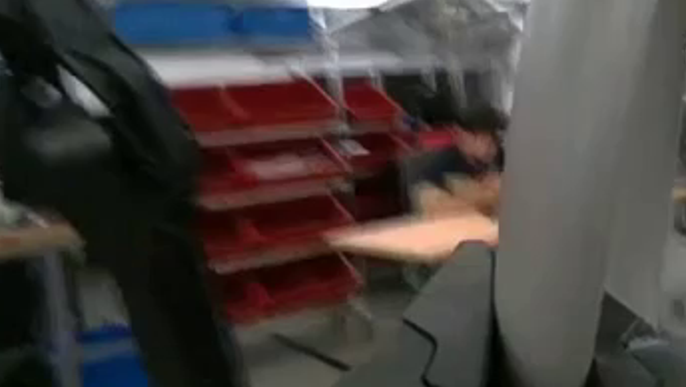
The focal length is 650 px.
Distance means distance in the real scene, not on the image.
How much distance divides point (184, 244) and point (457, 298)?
13.01 inches

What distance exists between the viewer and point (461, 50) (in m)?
4.761

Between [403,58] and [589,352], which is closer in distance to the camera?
[589,352]

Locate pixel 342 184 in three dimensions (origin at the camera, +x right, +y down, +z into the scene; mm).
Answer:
(8, -54, 3643)

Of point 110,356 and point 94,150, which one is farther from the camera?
point 110,356

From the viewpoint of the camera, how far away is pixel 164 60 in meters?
3.293

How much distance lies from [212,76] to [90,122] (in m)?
3.142

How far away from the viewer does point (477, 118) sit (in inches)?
110.70

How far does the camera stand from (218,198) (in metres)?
3.299

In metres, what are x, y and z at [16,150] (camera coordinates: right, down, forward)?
(-0.178, -0.025, 0.386)

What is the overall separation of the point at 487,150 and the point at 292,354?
149.2 centimetres

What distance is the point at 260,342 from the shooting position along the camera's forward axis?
12.208 ft

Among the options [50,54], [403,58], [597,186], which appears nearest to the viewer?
[597,186]

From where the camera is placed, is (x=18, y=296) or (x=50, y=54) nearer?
(x=50, y=54)

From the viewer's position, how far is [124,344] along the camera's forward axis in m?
2.365

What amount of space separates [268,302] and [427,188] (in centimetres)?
107.8

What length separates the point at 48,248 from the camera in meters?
2.071

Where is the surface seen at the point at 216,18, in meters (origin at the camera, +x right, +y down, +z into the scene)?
(-0.611, -0.864, 3.255)

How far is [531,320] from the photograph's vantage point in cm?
6.9

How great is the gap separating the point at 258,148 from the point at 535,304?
341.5 cm

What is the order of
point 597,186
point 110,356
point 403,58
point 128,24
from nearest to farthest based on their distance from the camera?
1. point 597,186
2. point 110,356
3. point 128,24
4. point 403,58

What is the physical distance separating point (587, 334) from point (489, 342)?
11mm

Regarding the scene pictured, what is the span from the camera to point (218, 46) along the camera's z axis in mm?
3271
